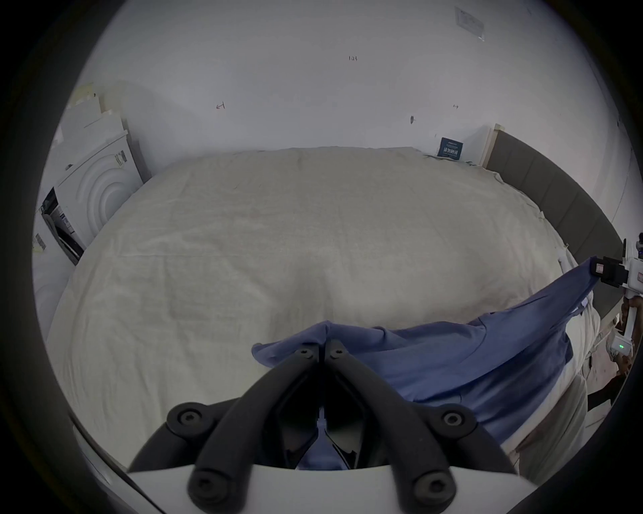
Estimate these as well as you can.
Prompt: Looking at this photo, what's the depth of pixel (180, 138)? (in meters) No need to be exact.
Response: roughly 0.73 m

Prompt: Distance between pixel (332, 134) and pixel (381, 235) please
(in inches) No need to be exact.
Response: roughly 29 in

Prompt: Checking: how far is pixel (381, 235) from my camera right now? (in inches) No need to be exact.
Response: roughly 15 in

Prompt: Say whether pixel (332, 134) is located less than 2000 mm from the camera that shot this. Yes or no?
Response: yes

